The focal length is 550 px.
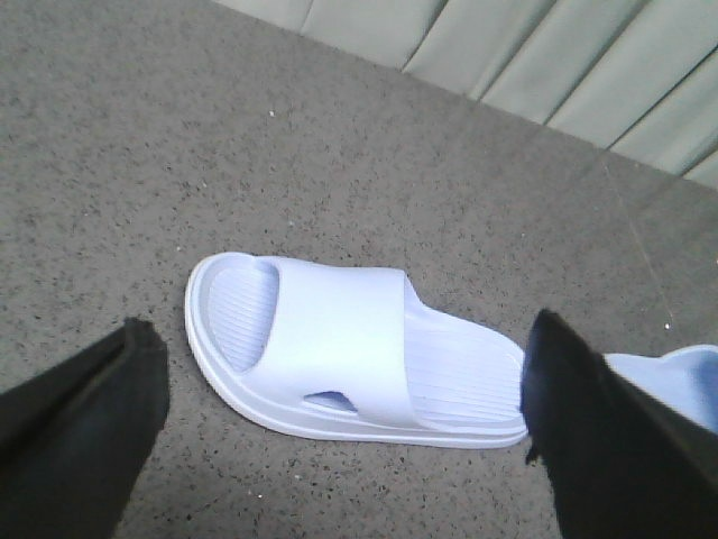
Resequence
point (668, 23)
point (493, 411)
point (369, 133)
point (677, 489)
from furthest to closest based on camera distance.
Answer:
point (668, 23), point (369, 133), point (493, 411), point (677, 489)

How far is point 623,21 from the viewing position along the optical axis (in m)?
0.571

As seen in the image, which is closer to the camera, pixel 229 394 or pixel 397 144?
pixel 229 394

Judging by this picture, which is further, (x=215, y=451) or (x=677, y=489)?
(x=215, y=451)

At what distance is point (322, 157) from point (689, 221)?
0.466 m

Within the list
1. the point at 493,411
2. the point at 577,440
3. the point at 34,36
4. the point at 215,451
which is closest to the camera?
the point at 577,440

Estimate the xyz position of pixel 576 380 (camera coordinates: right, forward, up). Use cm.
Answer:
(3.5, 9.0, -2.2)

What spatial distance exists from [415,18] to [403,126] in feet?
0.360

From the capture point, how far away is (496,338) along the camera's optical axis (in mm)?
361

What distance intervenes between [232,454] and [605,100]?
21.99 inches

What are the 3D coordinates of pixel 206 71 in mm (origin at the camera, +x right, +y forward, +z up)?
(-127, 458, 143)

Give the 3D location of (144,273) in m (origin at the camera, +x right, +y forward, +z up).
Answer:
(-0.128, 0.329, -0.017)

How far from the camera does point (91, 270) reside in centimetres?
31.6

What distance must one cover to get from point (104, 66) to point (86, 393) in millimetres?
402

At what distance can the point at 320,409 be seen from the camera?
0.298 m

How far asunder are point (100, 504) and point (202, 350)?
0.713 feet

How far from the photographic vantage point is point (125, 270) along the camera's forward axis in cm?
32.5

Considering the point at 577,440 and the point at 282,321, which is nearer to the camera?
the point at 577,440

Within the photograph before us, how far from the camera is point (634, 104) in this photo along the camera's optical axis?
63.7 centimetres

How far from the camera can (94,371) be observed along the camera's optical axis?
3.13 inches

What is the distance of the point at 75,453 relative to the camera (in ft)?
0.240

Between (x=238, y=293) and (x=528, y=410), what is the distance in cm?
24.2

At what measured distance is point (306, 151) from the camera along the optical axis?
0.451 meters
